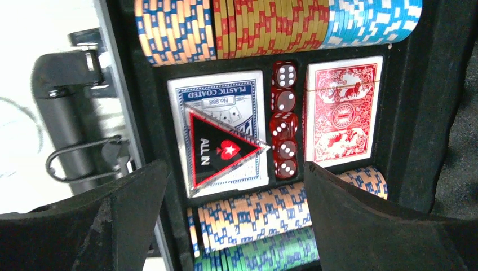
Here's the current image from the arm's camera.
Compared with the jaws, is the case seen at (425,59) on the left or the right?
Right.
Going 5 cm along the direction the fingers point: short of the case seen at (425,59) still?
Yep.
